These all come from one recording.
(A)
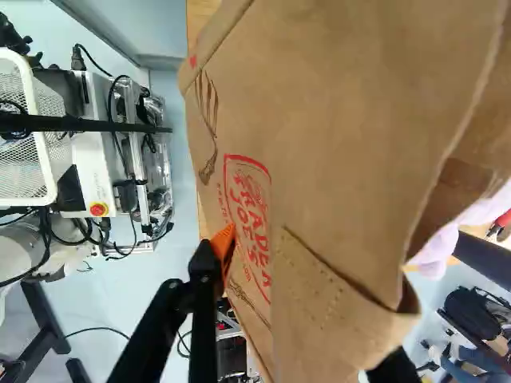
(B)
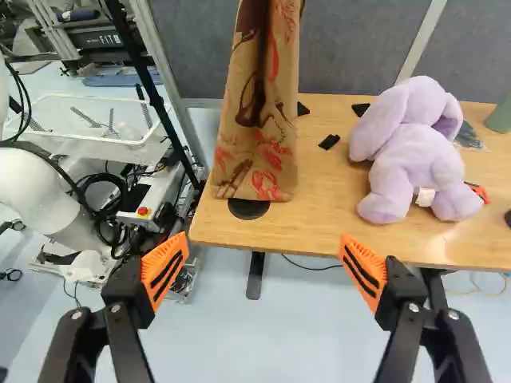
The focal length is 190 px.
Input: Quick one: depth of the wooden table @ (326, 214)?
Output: 40.1 cm
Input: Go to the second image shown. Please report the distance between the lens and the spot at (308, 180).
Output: 45.6 cm
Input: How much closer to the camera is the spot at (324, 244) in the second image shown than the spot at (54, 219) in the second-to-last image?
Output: 12.0 cm
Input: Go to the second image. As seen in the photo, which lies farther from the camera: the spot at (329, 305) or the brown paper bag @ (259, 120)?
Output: the spot at (329, 305)
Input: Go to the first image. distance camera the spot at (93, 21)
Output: 47.4 cm
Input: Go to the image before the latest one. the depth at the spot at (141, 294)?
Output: 117.4 cm
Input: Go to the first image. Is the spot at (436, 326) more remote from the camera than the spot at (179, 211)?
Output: yes
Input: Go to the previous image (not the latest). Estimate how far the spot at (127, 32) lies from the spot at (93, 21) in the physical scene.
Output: 9.6 cm
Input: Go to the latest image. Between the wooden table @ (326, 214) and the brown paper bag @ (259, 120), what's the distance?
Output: 23.1 cm
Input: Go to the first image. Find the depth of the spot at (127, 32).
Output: 55.4 cm
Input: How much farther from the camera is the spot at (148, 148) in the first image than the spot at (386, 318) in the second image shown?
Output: 58.9 cm
